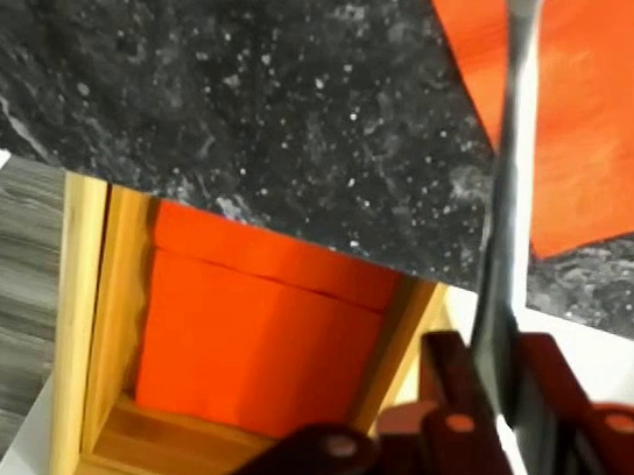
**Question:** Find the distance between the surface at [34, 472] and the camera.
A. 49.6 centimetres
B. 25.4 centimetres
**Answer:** A

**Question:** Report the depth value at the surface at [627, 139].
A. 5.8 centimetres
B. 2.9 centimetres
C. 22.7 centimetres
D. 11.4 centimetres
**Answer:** C

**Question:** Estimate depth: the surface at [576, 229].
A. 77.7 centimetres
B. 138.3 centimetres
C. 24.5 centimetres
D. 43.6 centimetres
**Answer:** C

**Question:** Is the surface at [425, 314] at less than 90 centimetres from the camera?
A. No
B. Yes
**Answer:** B

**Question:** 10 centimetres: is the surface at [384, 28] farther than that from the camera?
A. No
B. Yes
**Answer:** B

